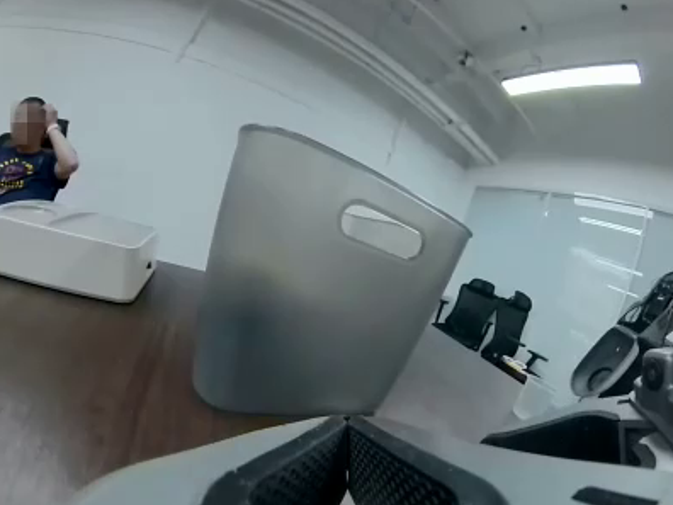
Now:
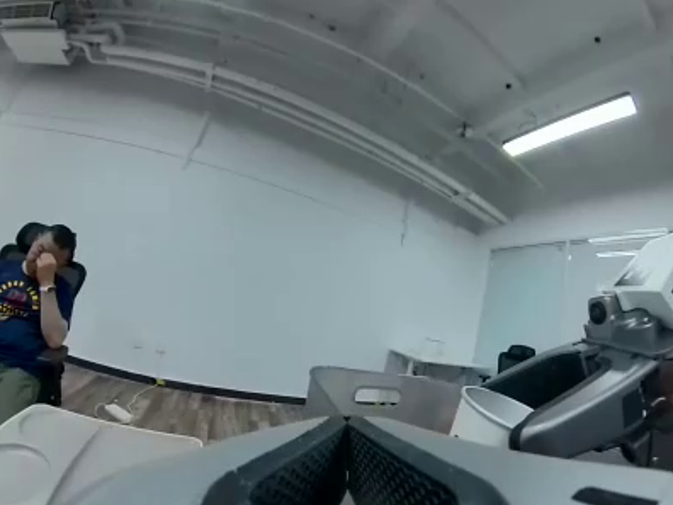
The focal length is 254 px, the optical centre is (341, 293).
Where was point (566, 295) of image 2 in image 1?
[541, 244]
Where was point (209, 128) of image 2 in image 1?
[206, 24]
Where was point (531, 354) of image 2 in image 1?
[491, 291]
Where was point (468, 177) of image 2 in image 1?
[467, 110]
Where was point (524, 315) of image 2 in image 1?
[497, 254]
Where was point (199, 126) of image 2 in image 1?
[195, 22]
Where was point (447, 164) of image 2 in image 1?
[448, 92]
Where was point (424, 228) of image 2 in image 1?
[413, 152]
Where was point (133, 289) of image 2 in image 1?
[119, 182]
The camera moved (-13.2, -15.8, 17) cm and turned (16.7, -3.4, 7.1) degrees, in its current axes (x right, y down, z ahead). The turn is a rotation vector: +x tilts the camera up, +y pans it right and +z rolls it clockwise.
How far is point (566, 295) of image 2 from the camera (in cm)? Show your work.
Same point in image 1: (541, 244)
Lens distortion: too large to triangulate
Depth ≈ 220.1 cm
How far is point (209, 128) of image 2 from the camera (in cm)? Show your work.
Same point in image 1: (206, 24)
Lens distortion: too large to triangulate
Depth ≈ 208.1 cm
